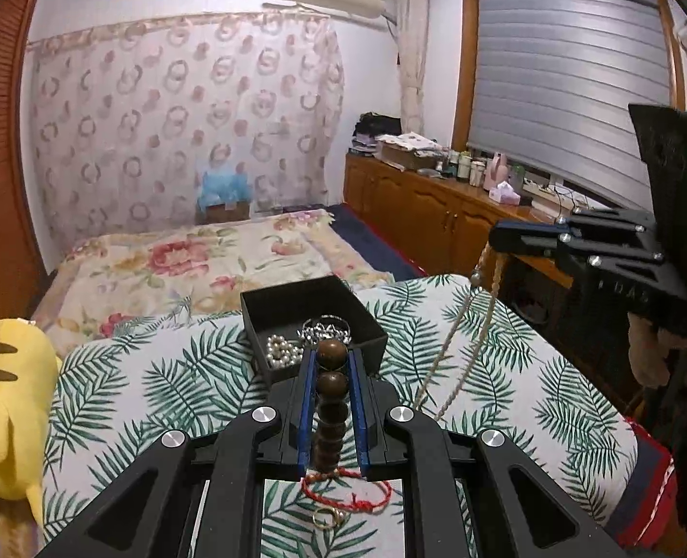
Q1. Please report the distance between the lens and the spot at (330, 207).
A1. 1.63 m

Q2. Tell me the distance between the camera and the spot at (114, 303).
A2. 0.75 m

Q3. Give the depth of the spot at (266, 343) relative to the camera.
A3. 0.34 m

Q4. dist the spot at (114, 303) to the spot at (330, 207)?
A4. 1.20 m

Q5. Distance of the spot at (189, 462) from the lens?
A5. 0.06 m

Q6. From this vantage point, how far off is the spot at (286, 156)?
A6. 2.03 m

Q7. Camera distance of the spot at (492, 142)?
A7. 1.64 m

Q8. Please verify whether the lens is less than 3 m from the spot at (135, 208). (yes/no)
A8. Yes

